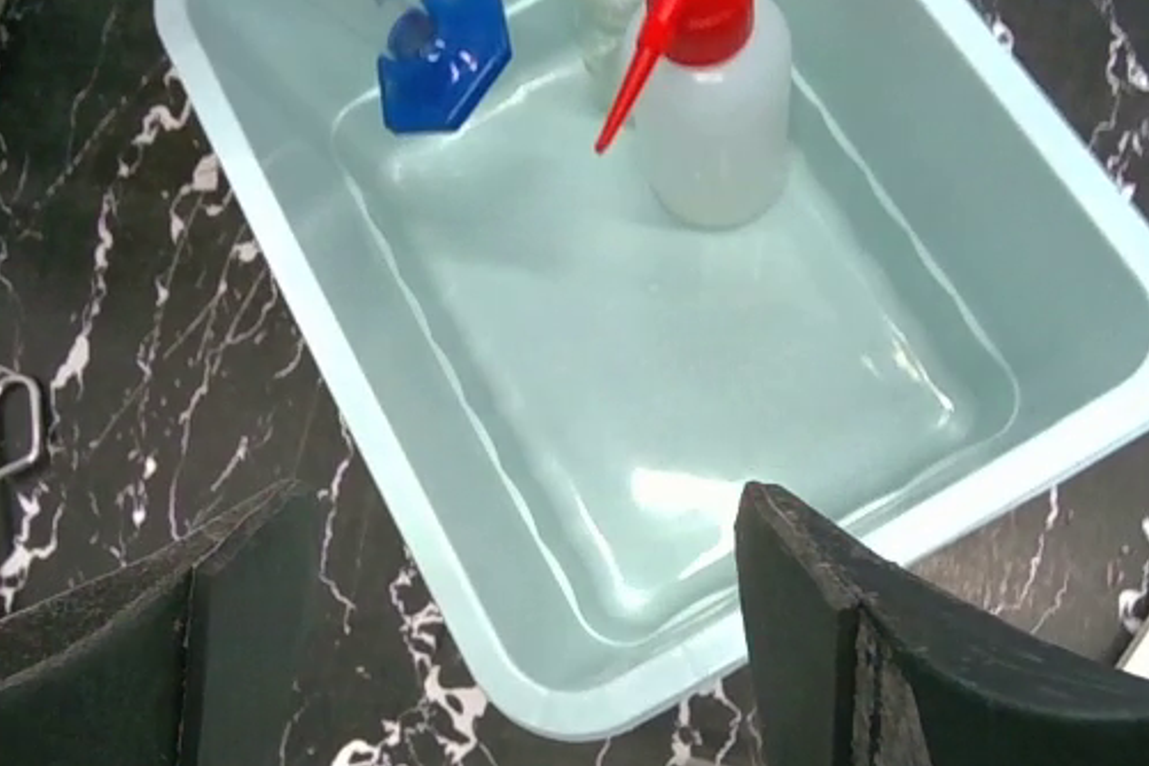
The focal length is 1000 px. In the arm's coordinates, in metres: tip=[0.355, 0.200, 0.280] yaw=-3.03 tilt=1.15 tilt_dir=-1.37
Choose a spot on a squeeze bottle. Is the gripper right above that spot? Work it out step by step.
Squeeze bottle: at (716, 92)
Spot straight below the gripper: (678, 597)
Offset right in the image ~ 0.029 m
Offset up in the image ~ 0.157 m
Image right, in the arm's axes = (cos(yaw), sin(yaw)) = (cos(-3.03), sin(-3.03)) = (-0.994, -0.111)
Image up, in the arm's axes = (-sin(yaw), cos(yaw)) = (0.111, -0.994)
Move = offset right * image right + offset up * image up = 0.029 * (-0.994, -0.111) + 0.157 * (0.111, -0.994) = (-0.011, -0.159) m
Goal = tip + move = (0.355, 0.200) + (-0.011, -0.159) = (0.344, 0.041) m
Length of the move = sqrt((-0.011)**2 + (-0.159)**2) = 0.159 m
Lined up (within 0.02 m)? 0.159 >= 0.02, so no
